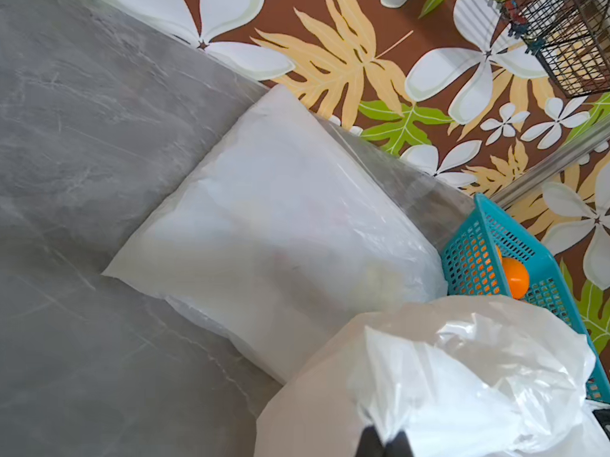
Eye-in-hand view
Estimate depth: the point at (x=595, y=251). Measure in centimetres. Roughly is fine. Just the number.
72
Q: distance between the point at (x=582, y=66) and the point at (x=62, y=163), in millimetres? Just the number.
748
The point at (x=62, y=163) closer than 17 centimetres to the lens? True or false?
False.
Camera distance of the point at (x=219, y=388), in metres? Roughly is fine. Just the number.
0.30
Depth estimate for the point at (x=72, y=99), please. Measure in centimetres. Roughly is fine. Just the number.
36
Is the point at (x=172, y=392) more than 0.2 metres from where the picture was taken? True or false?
True.
